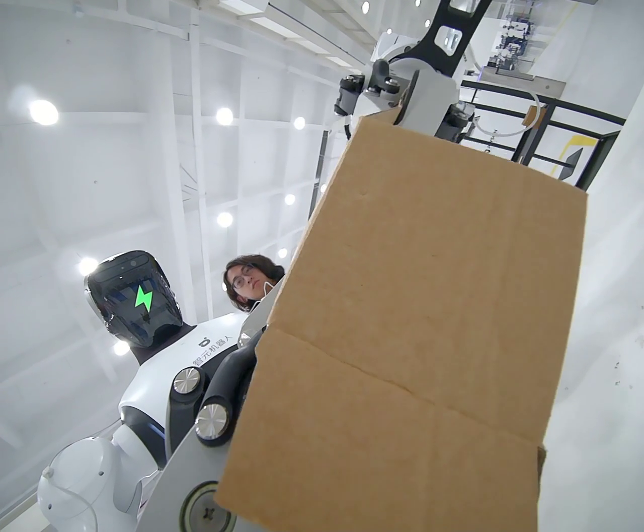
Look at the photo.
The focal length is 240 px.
Prompt: what is the distance from camera to pixel 153,239 minus the distance to pixel 43,272
Measure in feet. Digits only.
Response: 2.5

Prompt: what is the distance from camera to pixel 53,419 minus the distance to pixel 123,143
Measure in feet. Digits only.
Response: 1.7

Prompt: what is the distance from camera to pixel 162,150 minus the distance to pixel 58,132
Measure in feet. Digits only.
Response: 2.2

Prompt: what depth is pixel 117,45 at
Measure in feet. Digits only.
Response: 7.3

Prompt: How far off is pixel 58,132 from pixel 117,45? Measure in feet. Digits only.
Response: 3.5

Prompt: Length of the straight line joining pixel 162,150 and pixel 53,419? Measure in feet. Digits only.
Response: 13.0

